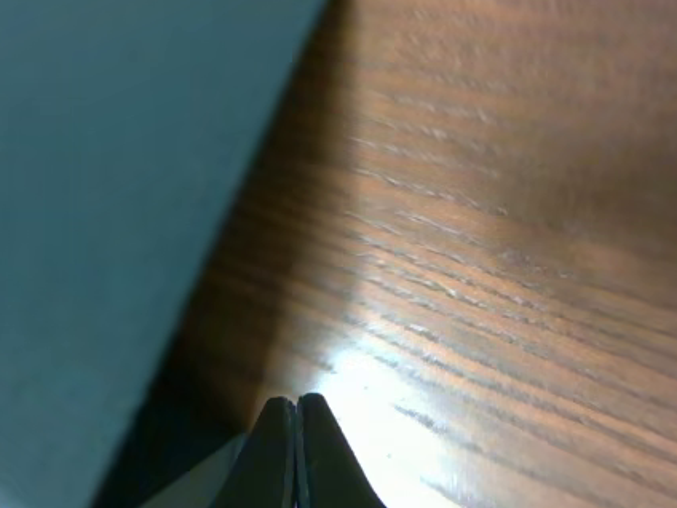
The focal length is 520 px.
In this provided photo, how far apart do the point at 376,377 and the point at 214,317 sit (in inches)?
2.36

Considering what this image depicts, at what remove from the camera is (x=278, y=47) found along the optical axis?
149 millimetres

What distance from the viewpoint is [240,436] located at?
0.180 meters

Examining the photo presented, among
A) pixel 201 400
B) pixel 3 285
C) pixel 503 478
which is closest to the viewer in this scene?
pixel 3 285

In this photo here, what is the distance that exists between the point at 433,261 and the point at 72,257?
10.2 cm

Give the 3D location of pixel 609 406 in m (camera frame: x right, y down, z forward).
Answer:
(0.071, 0.040, 0.144)

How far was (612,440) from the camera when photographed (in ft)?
0.474

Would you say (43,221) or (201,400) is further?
(201,400)

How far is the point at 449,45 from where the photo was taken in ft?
0.497

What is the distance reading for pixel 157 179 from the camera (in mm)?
138

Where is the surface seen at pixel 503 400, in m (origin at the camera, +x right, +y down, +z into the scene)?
(0.046, 0.041, 0.152)

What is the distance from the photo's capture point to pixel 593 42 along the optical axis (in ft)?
0.461

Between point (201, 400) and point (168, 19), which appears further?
point (201, 400)

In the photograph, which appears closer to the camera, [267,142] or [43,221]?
[43,221]

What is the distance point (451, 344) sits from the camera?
0.156m

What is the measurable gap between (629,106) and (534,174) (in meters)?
0.028

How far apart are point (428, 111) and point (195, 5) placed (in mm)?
81

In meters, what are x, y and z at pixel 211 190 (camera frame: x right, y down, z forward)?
(-0.034, -0.017, 0.134)

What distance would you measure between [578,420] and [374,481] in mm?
63

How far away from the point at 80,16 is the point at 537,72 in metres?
0.148

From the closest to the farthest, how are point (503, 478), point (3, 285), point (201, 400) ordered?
point (3, 285) → point (503, 478) → point (201, 400)

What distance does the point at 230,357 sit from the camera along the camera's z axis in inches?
7.07

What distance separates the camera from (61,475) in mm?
113
